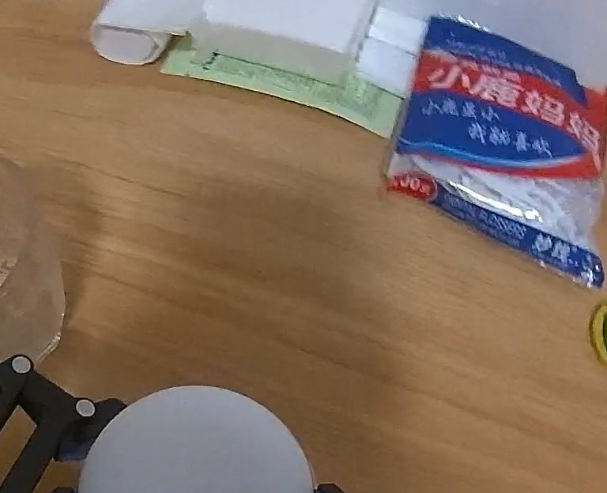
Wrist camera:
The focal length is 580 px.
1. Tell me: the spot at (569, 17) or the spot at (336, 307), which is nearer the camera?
The spot at (336, 307)
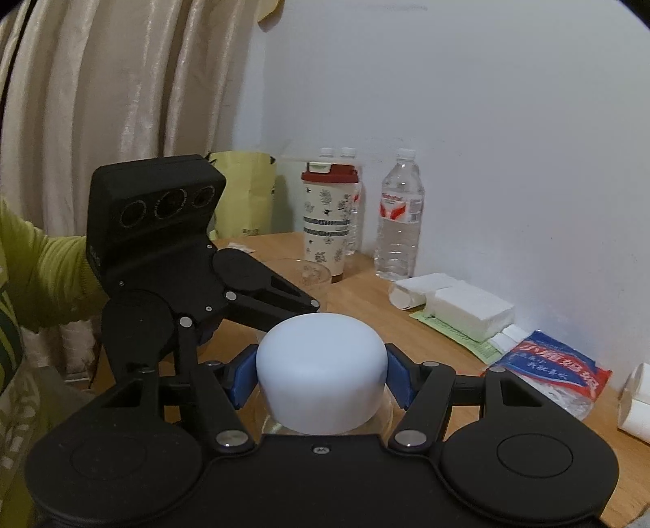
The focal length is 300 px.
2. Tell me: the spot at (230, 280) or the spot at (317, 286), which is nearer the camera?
The spot at (230, 280)
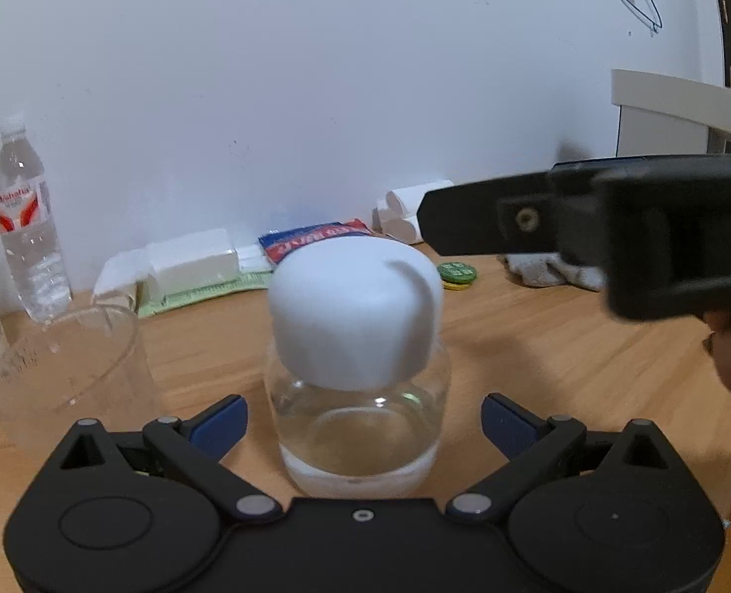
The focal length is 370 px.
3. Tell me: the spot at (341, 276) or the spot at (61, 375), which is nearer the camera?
The spot at (341, 276)
